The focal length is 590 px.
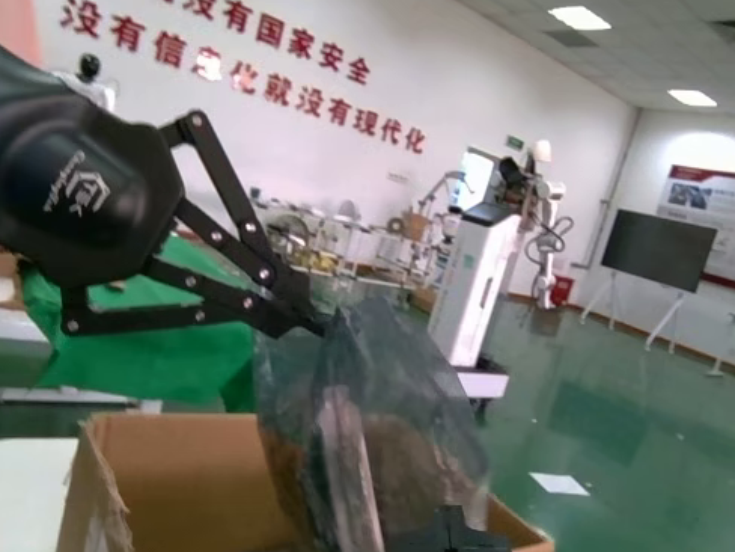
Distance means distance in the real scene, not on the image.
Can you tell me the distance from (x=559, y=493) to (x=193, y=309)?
274.4 centimetres

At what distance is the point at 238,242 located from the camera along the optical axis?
282 mm

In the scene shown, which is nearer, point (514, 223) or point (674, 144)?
point (514, 223)

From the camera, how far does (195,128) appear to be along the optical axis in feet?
0.903

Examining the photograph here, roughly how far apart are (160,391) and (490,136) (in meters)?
6.317

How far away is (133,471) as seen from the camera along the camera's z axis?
514mm

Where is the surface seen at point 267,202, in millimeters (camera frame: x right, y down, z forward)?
(-999, -730, 6093)

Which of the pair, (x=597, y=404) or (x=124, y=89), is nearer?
(x=597, y=404)

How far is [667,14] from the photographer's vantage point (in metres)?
5.240

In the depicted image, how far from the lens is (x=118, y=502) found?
39.0 centimetres

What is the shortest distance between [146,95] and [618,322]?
6.000m

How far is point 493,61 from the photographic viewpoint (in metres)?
6.932

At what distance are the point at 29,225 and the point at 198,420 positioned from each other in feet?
1.046

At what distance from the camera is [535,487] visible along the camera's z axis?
2642 mm

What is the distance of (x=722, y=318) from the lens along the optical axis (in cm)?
641.9

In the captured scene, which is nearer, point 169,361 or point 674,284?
point 169,361

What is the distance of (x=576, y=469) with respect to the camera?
296.3cm

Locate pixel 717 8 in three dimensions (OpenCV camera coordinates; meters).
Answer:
(2.965, -2.270, 4.852)

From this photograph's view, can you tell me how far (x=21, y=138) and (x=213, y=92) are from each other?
19.940 feet

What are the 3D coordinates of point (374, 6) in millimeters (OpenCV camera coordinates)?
(80, -2810, 6304)

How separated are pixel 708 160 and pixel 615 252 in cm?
152.6

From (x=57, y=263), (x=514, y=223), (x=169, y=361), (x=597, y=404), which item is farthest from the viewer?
(x=597, y=404)

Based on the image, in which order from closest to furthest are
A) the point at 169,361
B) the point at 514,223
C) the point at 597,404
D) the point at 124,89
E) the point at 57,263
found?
the point at 57,263
the point at 169,361
the point at 514,223
the point at 597,404
the point at 124,89
